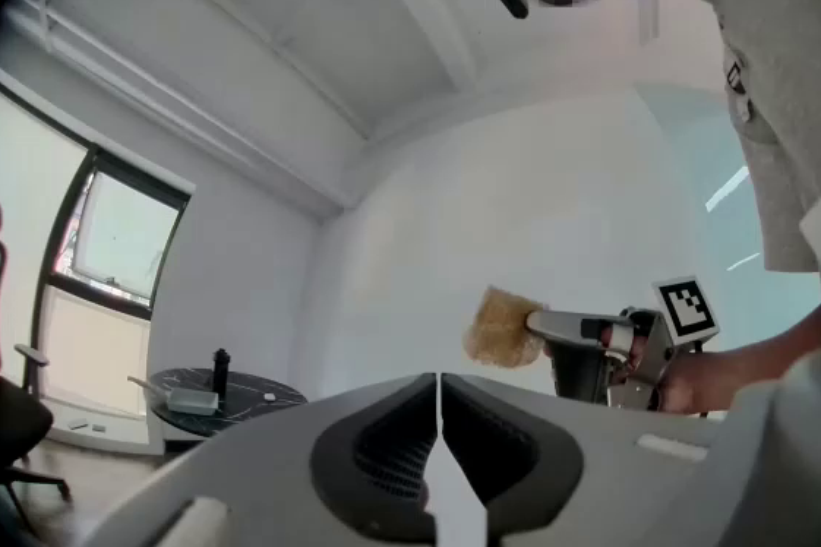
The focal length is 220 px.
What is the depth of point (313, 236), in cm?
177.3
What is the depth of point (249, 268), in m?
1.311
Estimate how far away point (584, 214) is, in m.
0.838
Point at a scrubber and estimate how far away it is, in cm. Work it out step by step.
Position in the image: (499, 329)
Edge pixels: (495, 366), (520, 295)
Apparent size = √((520 − 495)² + (366 − 295)²) = 75 px
Real size ≈ 8.2 cm
Depth = focal length × real size ÷ apparent size = 220 × 8.2 ÷ 75 = 24.1 cm
